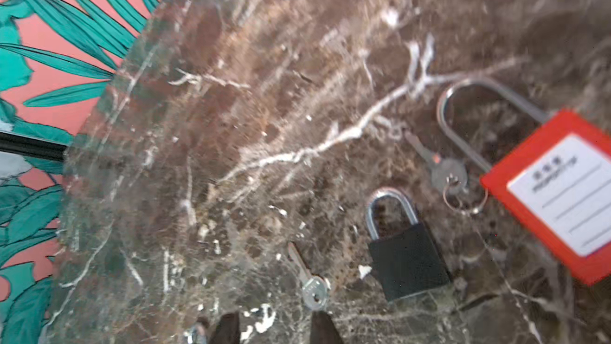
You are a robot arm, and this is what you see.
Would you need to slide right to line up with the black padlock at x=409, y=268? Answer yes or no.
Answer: Yes
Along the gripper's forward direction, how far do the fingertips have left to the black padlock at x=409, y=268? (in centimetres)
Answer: 4.8 cm
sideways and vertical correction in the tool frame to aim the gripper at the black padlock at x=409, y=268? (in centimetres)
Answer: Right by 6.8 cm, down by 2.7 cm
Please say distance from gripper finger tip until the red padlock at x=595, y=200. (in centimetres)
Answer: 11.6 cm
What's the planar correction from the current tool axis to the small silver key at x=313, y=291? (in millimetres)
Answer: Right by 28 mm, down by 74 mm
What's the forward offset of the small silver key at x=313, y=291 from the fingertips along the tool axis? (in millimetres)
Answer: 75 mm
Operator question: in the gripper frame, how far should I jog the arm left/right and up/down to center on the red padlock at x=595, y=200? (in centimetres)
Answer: Right by 11.0 cm, up by 2.6 cm
